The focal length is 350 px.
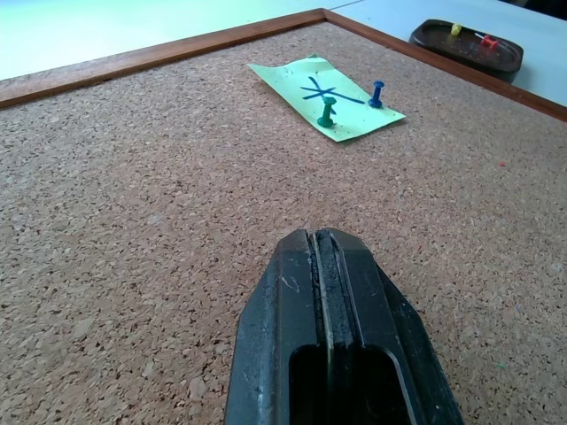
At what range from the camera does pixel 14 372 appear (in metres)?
0.080

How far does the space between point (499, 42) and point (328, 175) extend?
277mm

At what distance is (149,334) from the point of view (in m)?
0.090

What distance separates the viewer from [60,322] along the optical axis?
0.089m

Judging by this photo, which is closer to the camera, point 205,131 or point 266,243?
point 266,243

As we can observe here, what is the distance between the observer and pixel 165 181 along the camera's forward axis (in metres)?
0.129

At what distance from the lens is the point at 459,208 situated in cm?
14.3

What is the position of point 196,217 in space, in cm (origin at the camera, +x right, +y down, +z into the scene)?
(-3.0, 0.0, 12.0)

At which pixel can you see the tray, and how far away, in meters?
[444,48], 0.279 meters

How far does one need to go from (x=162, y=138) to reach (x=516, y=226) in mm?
150

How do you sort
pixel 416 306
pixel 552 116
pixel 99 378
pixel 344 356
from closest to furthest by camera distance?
pixel 344 356
pixel 99 378
pixel 416 306
pixel 552 116

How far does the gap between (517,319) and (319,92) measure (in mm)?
143

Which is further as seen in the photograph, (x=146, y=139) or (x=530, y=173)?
(x=530, y=173)

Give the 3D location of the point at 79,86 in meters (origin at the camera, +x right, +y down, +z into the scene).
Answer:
(-0.098, -0.063, 0.165)

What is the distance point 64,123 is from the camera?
0.144 m

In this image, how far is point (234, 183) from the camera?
0.440ft

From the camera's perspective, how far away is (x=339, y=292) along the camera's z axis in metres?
0.069

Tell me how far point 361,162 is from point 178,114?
0.086m
